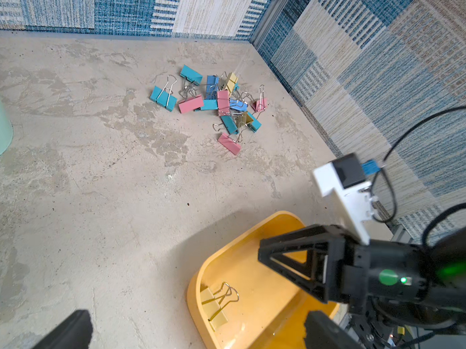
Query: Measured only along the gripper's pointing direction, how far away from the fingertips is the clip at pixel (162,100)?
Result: 431 mm.
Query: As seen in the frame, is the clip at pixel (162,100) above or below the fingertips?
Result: Above.
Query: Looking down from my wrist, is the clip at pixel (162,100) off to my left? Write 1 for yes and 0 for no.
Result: 1
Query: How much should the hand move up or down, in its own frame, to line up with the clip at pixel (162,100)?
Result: Up: 39 mm.
